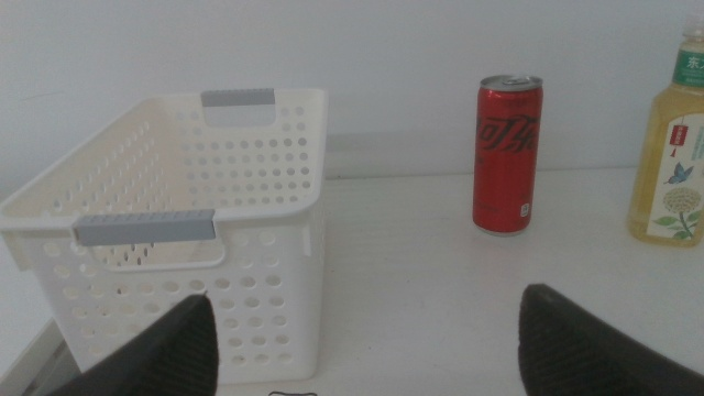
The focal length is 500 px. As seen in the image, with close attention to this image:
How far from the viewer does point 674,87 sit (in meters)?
0.42

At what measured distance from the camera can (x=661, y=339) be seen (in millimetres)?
364

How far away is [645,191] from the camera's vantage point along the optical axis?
0.46 meters

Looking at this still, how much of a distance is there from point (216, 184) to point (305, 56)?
181 millimetres

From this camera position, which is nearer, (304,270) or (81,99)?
(304,270)

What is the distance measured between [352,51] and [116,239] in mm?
387

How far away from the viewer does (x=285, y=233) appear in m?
0.27

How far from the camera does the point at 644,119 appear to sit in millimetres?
609

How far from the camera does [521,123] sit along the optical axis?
1.408 ft

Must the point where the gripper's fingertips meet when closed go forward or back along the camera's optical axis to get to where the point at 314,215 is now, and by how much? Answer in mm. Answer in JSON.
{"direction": "forward", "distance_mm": 149}

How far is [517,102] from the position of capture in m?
0.42

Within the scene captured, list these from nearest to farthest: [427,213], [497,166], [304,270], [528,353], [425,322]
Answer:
[528,353] < [304,270] < [425,322] < [497,166] < [427,213]

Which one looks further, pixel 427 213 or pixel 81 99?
pixel 81 99

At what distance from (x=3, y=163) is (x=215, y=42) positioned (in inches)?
13.08

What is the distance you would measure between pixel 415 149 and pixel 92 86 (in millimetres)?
397

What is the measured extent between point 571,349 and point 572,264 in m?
0.40

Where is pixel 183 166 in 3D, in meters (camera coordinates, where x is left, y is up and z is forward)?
(0.180, 0.035, 0.517)

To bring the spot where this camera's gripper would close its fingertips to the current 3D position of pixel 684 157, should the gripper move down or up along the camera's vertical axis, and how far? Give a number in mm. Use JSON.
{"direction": "up", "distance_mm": 65}

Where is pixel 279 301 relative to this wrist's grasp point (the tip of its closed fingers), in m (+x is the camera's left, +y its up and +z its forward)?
(0.050, -0.032, 0.181)

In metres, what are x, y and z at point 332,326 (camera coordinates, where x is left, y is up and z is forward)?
(0.020, -0.100, 0.398)

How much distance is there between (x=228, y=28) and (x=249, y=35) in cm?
2.4

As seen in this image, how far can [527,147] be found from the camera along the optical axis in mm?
444

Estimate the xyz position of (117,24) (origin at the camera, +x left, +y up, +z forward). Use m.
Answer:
(0.270, 0.198, 0.562)

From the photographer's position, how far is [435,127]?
24.35 inches

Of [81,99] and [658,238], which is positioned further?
[81,99]

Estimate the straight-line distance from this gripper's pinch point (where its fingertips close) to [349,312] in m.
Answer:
0.30

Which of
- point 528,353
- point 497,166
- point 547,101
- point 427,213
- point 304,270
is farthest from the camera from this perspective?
point 547,101
